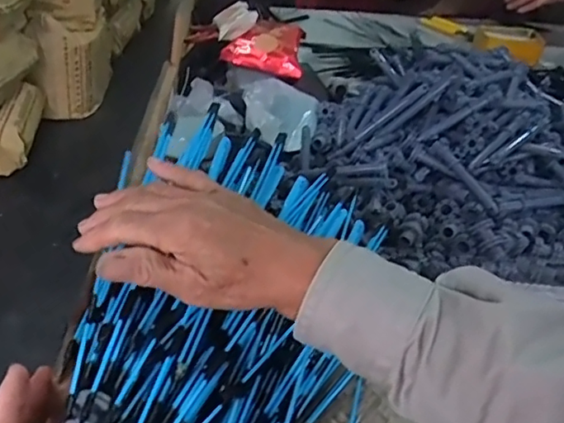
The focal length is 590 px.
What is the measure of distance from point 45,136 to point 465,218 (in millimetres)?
1849

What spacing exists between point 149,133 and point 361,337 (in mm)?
331

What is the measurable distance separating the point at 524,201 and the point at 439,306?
0.365 meters

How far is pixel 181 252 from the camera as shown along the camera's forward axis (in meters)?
0.323

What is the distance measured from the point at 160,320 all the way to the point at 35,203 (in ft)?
5.397

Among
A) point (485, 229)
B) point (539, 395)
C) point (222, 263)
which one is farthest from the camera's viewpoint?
point (485, 229)

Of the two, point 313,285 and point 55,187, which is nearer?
point 313,285

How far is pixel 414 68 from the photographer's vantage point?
0.750 m

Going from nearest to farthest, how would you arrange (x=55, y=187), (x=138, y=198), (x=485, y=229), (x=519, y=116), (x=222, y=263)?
(x=222, y=263) < (x=138, y=198) < (x=485, y=229) < (x=519, y=116) < (x=55, y=187)

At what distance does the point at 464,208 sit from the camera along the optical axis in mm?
612

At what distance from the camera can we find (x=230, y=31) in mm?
842

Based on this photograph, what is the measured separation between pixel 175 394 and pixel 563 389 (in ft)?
0.609

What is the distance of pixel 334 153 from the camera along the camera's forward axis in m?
0.675

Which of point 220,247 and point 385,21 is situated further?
point 385,21

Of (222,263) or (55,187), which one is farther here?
(55,187)

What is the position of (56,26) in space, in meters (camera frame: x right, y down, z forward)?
(-0.814, -0.671, 2.058)

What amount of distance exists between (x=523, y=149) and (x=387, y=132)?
0.462 feet

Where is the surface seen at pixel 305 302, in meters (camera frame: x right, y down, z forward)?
(0.012, 0.049, 0.319)

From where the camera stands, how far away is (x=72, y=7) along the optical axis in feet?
7.044

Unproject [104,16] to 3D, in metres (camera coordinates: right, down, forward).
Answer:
(-0.748, -0.820, 2.421)

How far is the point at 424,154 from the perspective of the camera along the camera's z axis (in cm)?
64.2

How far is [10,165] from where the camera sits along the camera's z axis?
1863mm

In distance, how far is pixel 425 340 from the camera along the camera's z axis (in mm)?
301
